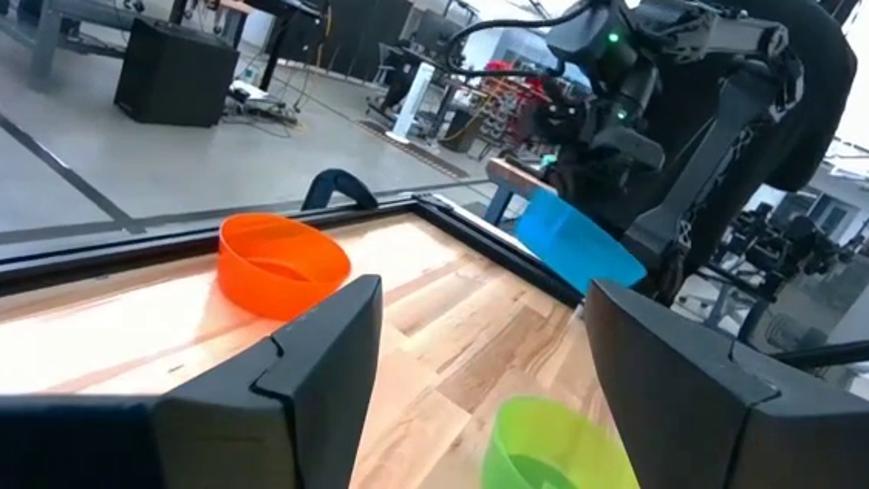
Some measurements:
Project the fingertip-to-green bowl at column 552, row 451 vector onto the approach axis: how long is it (meters)?
approximately 0.215 meters
You're looking through the wrist camera. How would you move to aim straight at the green bowl (meters)?
0.074 meters right; 0.260 meters down
